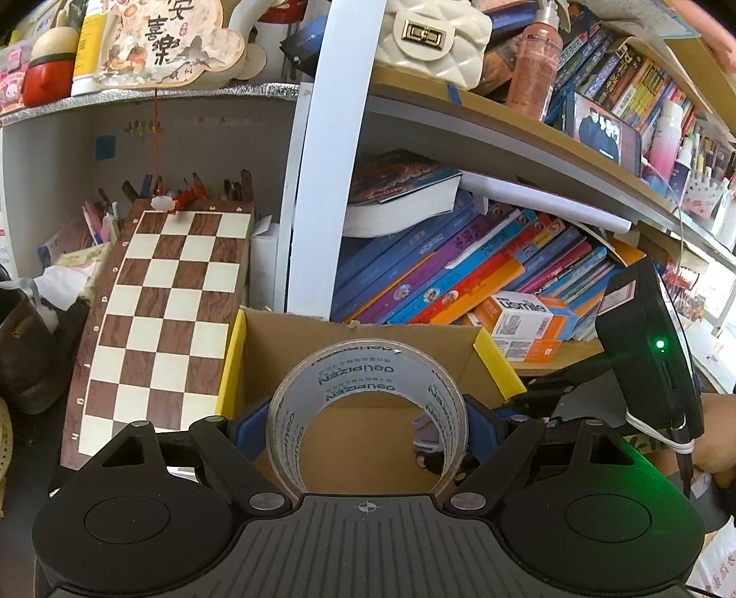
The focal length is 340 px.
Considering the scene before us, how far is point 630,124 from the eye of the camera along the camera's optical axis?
31.9 cm

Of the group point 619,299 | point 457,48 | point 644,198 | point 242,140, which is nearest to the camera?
point 619,299

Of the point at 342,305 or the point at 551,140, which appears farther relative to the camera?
the point at 342,305

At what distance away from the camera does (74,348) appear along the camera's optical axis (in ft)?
0.815

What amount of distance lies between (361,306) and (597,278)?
384 mm

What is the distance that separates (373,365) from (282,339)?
0.528ft

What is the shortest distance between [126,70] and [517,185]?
0.337m

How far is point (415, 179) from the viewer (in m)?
0.318

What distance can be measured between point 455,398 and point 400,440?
0.757 ft

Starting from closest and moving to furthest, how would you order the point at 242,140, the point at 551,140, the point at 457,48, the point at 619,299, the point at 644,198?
the point at 619,299 → the point at 457,48 → the point at 551,140 → the point at 644,198 → the point at 242,140

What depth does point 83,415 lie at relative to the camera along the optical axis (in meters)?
0.199

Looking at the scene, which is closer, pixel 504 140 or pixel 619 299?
pixel 619 299

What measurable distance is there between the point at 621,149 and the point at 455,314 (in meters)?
0.322

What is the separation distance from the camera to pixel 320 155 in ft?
0.755

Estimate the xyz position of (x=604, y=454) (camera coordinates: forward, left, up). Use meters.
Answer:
(0.071, -0.064, -0.037)

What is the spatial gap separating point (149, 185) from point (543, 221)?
1.808 feet

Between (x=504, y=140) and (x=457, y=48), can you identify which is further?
(x=504, y=140)

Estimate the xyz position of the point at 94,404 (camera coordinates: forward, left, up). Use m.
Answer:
(0.206, 0.223, -0.070)

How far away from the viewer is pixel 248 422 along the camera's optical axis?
113 millimetres

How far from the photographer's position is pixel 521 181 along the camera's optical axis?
51.2 cm

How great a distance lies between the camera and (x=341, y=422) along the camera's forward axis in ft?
1.135

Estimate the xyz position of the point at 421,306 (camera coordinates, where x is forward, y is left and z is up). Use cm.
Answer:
(42.7, -6.6, 1.4)

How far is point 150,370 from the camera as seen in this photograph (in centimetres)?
23.4
